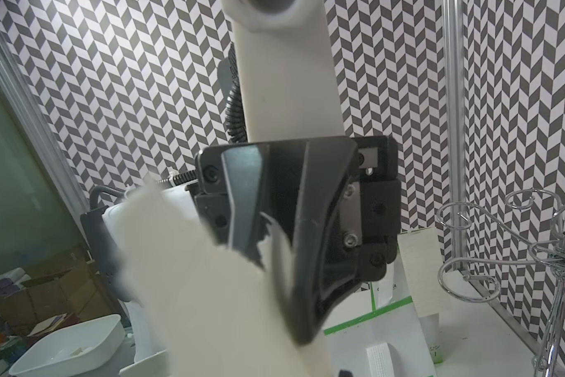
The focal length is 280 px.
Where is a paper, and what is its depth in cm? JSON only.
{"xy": [420, 252], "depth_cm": 49.6}
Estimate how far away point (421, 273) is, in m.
0.492
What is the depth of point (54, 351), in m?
0.851
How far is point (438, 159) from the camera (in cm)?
75.4
